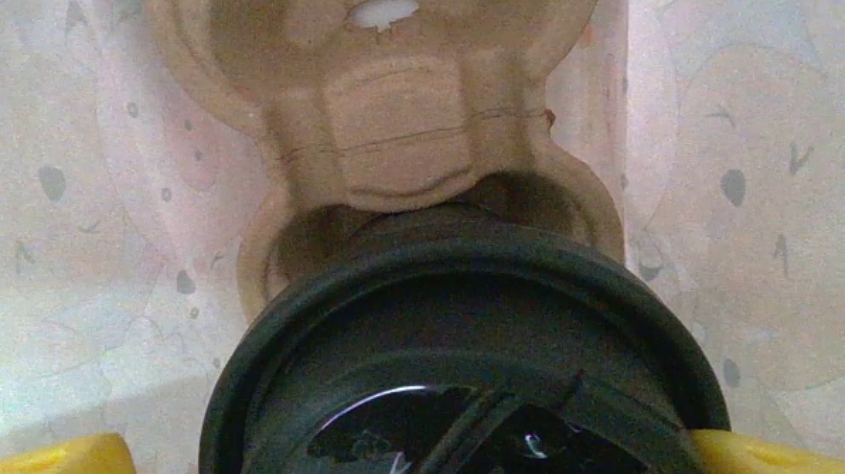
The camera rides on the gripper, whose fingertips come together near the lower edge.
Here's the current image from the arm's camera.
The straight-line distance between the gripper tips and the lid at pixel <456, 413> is 0.026 meters.
